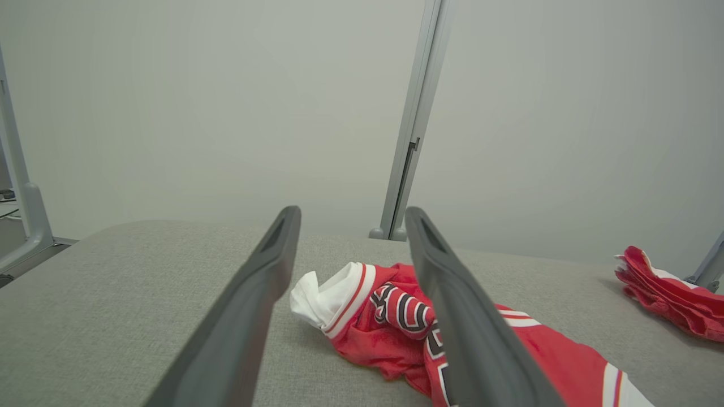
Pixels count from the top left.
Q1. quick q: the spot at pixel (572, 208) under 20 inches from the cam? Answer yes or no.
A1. no

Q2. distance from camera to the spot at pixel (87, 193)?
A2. approx. 28.5 inches

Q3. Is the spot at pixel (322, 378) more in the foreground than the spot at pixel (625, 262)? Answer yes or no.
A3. yes

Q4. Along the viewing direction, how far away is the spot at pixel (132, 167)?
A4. approx. 27.6 inches

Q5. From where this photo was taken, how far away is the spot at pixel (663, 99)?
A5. approx. 26.2 inches

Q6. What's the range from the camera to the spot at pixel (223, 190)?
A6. approx. 28.7 inches

